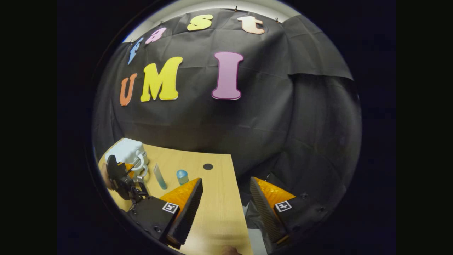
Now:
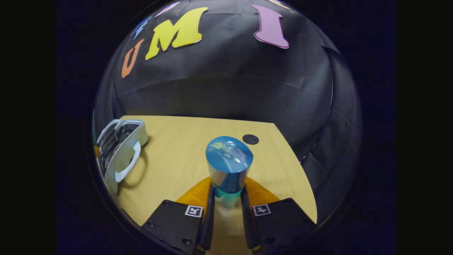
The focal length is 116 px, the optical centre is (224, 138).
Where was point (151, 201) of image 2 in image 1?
hidden
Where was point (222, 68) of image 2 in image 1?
[189, 120]
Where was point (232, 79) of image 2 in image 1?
[197, 127]
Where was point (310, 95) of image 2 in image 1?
[262, 133]
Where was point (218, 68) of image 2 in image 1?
[186, 120]
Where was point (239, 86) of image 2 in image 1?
[202, 133]
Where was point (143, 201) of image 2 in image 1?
hidden
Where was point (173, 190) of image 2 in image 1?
hidden
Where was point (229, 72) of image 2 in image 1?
[195, 123]
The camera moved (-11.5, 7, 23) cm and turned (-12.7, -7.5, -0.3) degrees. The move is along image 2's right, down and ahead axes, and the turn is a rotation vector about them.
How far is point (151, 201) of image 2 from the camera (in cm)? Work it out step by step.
Match in image 1: hidden, so can't triangulate
Estimated depth: about 17.7 cm
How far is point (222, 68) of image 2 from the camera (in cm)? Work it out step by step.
Match in image 1: (189, 120)
Lens distortion: too large to triangulate
Estimated depth: about 43.0 cm
